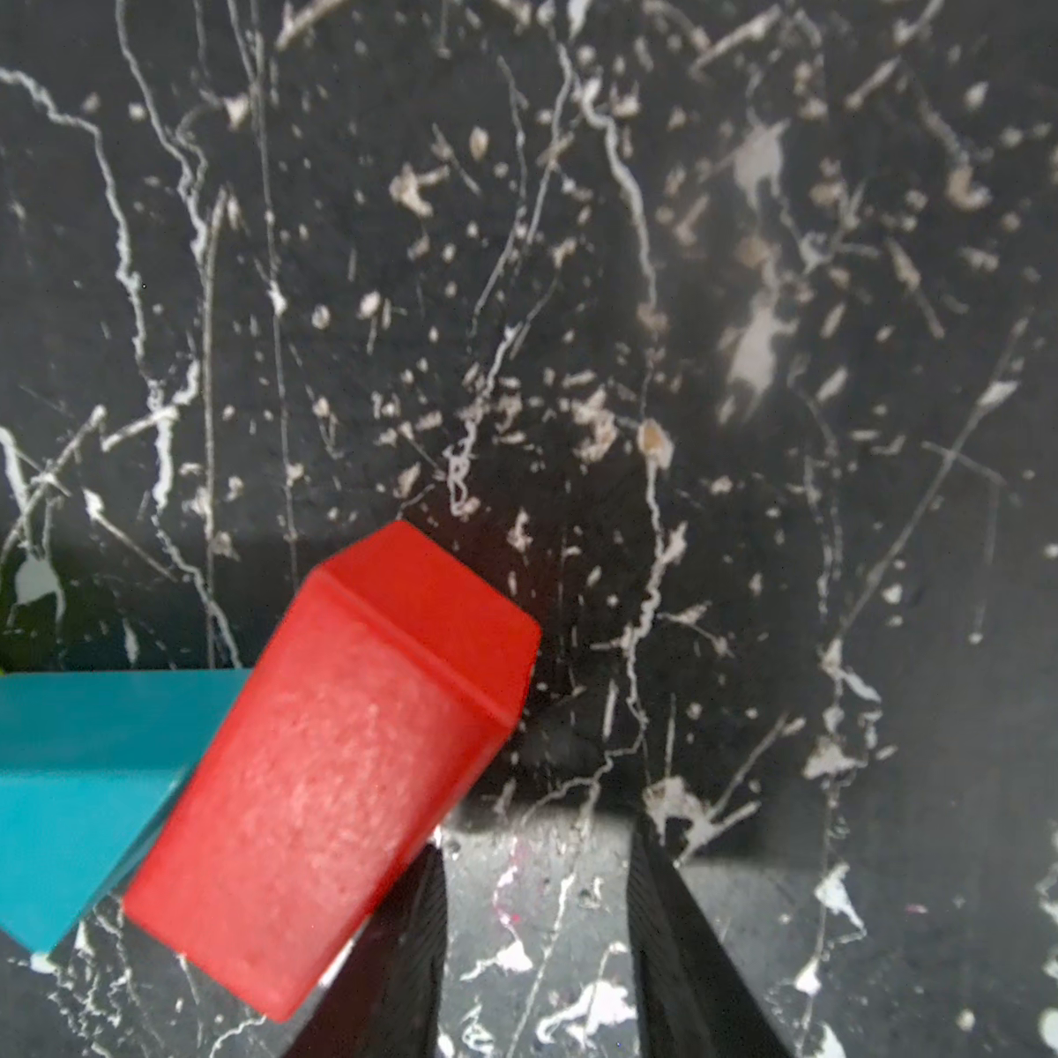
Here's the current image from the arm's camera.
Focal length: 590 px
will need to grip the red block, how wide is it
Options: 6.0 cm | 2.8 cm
2.8 cm

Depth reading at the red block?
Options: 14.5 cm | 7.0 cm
7.0 cm

